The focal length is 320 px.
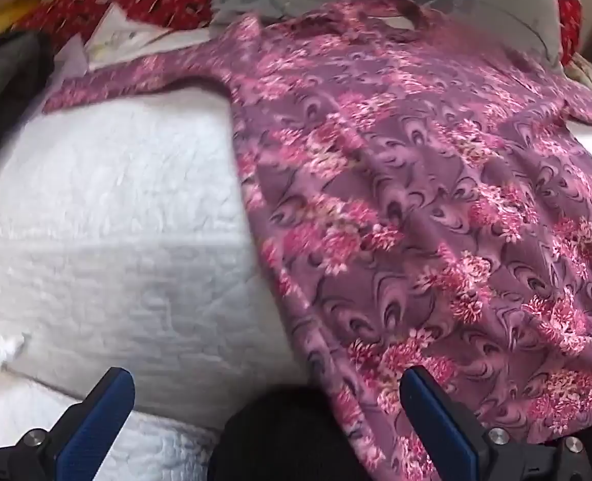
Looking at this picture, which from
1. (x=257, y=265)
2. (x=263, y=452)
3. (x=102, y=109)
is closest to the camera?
(x=263, y=452)

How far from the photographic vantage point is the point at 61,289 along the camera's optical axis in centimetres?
22.8

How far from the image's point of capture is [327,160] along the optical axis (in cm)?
24.9

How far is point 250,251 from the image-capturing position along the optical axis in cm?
22.4

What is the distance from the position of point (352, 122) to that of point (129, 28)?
0.645 metres

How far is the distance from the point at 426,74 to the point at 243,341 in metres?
0.367

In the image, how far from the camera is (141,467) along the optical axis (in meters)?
0.178

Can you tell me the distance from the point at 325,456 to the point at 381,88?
1.129ft

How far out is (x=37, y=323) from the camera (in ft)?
0.721

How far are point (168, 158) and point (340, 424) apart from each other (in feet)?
0.894

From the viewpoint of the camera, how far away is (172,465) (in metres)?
0.191

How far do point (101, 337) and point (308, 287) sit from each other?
6.93 inches

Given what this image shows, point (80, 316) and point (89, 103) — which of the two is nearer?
point (80, 316)

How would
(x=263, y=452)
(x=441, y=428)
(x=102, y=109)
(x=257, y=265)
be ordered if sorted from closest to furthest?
(x=441, y=428)
(x=263, y=452)
(x=257, y=265)
(x=102, y=109)

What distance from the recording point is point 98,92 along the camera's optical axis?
406 millimetres

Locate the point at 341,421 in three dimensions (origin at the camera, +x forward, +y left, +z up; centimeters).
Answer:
(16.3, -2.9, -10.6)

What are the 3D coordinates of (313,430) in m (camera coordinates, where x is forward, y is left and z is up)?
(0.165, -0.013, -0.114)

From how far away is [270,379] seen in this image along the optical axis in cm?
20.8

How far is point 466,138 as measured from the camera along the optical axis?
0.851ft

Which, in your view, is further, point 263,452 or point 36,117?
point 36,117

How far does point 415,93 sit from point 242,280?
0.272 m

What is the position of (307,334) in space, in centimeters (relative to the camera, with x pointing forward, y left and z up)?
(18.9, -0.7, -5.8)

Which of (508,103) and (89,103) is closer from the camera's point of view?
(508,103)
